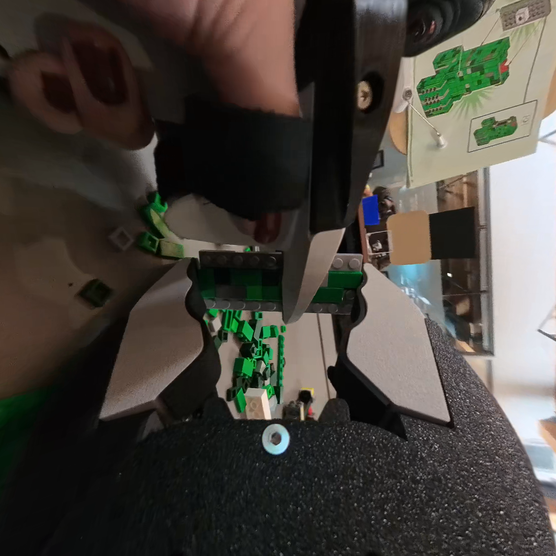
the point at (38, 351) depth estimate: 3 inches
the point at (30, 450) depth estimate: 2 inches
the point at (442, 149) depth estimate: 13 inches
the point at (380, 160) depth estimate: 91 inches
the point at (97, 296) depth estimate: 3 inches
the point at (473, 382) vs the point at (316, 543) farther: the point at (473, 382)
